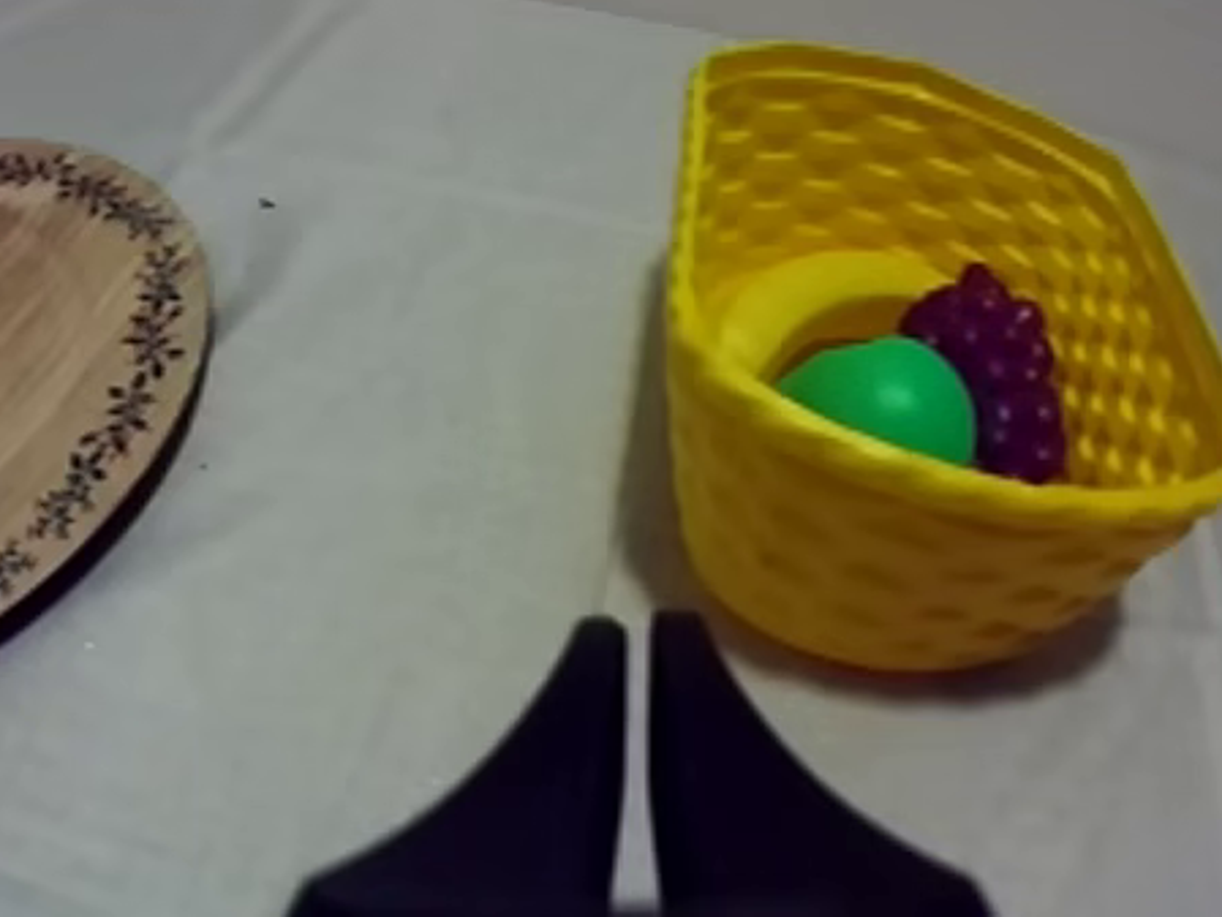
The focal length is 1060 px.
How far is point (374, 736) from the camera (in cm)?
27.2
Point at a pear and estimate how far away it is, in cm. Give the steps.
Position in the image: (877, 398)
Edges: (811, 356), (976, 421)
Apparent size = √((976 - 811)² + (421 - 356)²) = 177 px
True size ≈ 5.8 cm
Depth = focal length · true size / apparent size = 1060 · 5.8 / 177 = 34.7 cm
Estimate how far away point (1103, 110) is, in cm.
61.6
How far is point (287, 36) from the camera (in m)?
0.53
